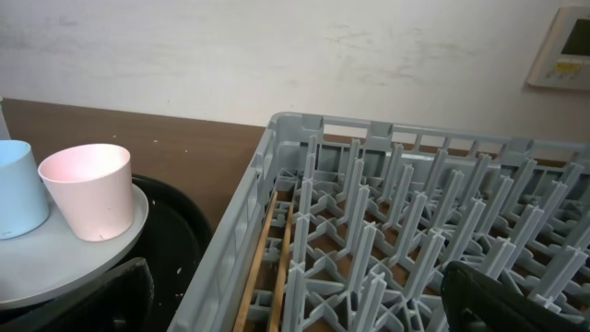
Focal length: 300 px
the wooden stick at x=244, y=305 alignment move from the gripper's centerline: Left: 40mm / down: 138mm
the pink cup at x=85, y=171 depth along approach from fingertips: 215mm
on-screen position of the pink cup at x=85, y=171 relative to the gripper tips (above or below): Above
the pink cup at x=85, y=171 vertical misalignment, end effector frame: Down: 69mm
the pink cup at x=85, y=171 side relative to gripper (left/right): Left
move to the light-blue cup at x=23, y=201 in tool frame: Left: 278mm / down: 89mm / forward: 188mm
